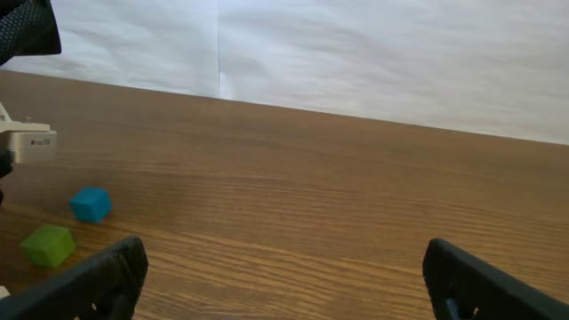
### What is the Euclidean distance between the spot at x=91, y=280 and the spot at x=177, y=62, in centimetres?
62.2

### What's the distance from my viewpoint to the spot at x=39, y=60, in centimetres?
66.0

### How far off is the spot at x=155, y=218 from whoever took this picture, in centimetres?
33.6

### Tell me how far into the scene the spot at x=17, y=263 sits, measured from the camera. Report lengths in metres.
0.270

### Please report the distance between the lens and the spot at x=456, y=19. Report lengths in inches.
19.6

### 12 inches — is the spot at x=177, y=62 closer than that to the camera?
no

